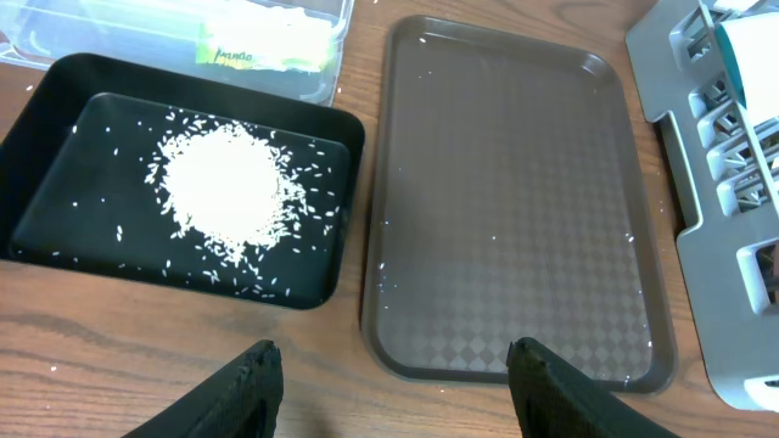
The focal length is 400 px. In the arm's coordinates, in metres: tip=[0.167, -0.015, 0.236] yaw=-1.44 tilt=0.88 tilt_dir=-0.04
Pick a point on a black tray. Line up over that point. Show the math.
Black tray: pixel (77, 194)
Spot straight below the gripper: (327, 379)
Error right in the picture ≈ -0.221 m
Error up in the picture ≈ 0.142 m
Picture right, in the arm's axes = (cos(yaw), sin(yaw)) = (cos(-1.44), sin(-1.44)) = (0.130, -0.991)
Picture up, in the arm's axes = (-sin(yaw), cos(yaw)) = (0.991, 0.130)
Move = error right × picture right + error up × picture up = -0.221 × (0.130, -0.991) + 0.142 × (0.991, 0.130) = (0.112, 0.237) m
Goal = tip + move = (0.167, -0.015) + (0.112, 0.237) = (0.279, 0.222) m
Length of the move = √(0.112² + 0.237²) = 0.262 m
Lined up to begin with (within 0.02 m)? 0.262 ≥ 0.02, so no
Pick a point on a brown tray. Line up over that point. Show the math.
Brown tray: pixel (513, 253)
Spot straight below the gripper: (327, 379)
Error right in the picture ≈ 0.173 m
Error up in the picture ≈ 0.116 m
Picture right, in the arm's axes = (cos(yaw), sin(yaw)) = (cos(-1.44), sin(-1.44)) = (0.130, -0.991)
Picture up, in the arm's axes = (-sin(yaw), cos(yaw)) = (0.991, 0.130)
Move = error right × picture right + error up × picture up = 0.173 × (0.130, -0.991) + 0.116 × (0.991, 0.130) = (0.137, -0.156) m
Goal = tip + move = (0.167, -0.015) + (0.137, -0.156) = (0.304, -0.171) m
Length of the move = √(0.137² + (-0.156)²) = 0.208 m
Lined up to begin with (within 0.02 m)? 0.208 ≥ 0.02, so no
